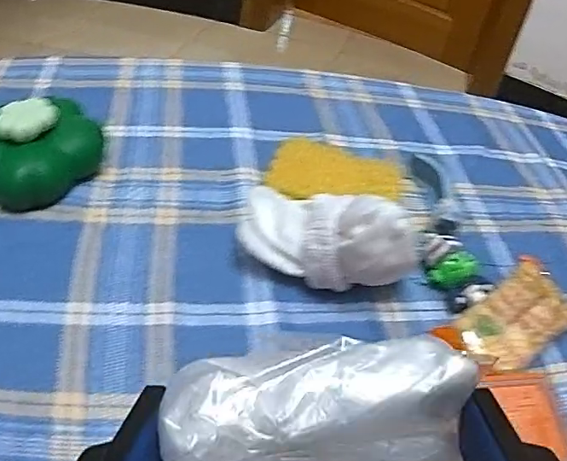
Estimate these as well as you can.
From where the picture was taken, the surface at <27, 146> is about eleven inches away.
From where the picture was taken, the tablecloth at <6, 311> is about nine inches away.
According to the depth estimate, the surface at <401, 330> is ten inches from the camera.
